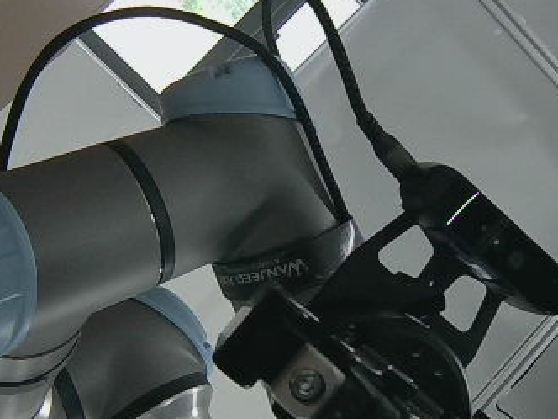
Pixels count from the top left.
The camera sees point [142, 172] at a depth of 40.8 cm.
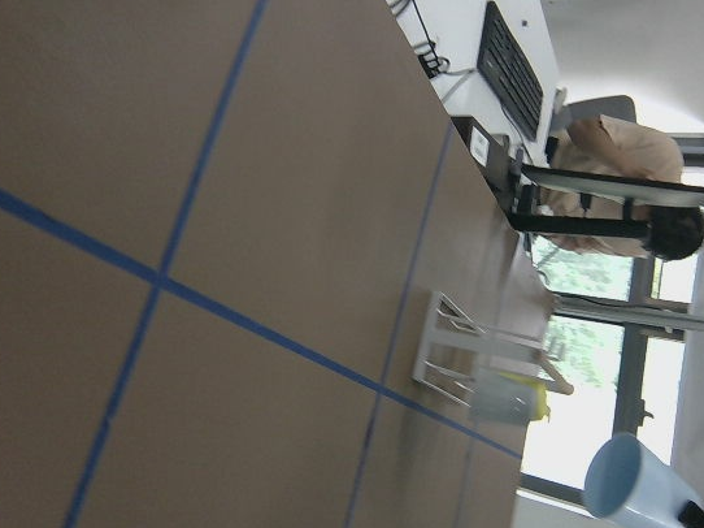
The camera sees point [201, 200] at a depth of 49.2 cm.
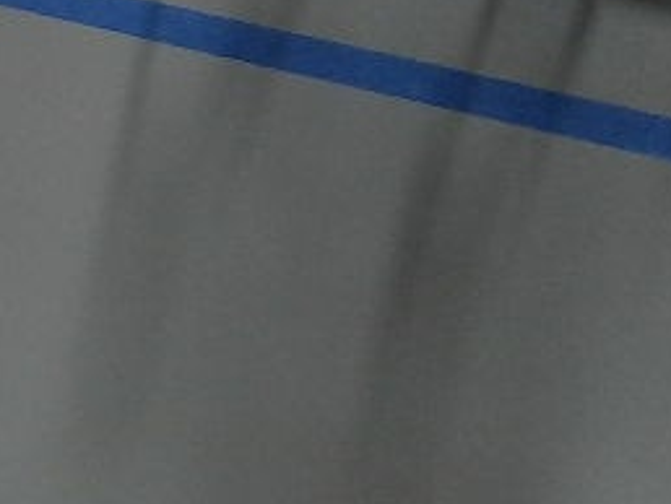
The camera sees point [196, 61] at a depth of 29.9 cm.
